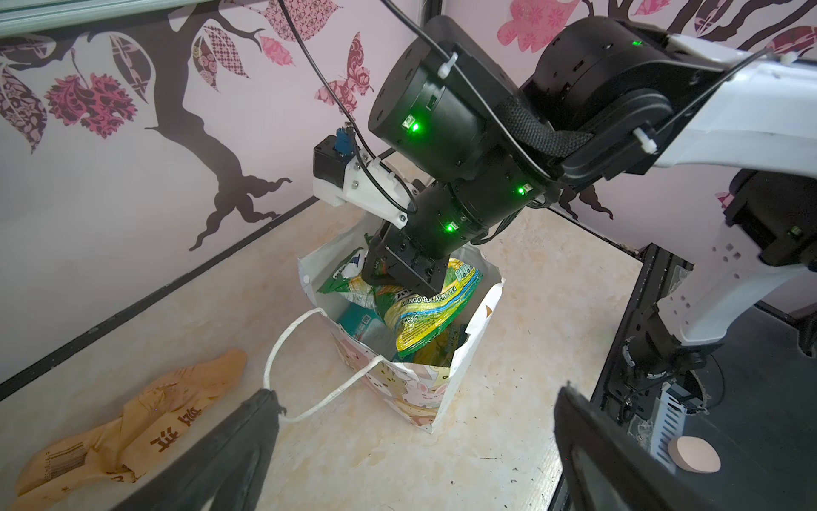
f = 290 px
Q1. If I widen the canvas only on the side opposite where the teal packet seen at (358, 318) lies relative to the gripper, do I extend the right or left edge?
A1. right

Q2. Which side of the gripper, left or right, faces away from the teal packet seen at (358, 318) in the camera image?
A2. right

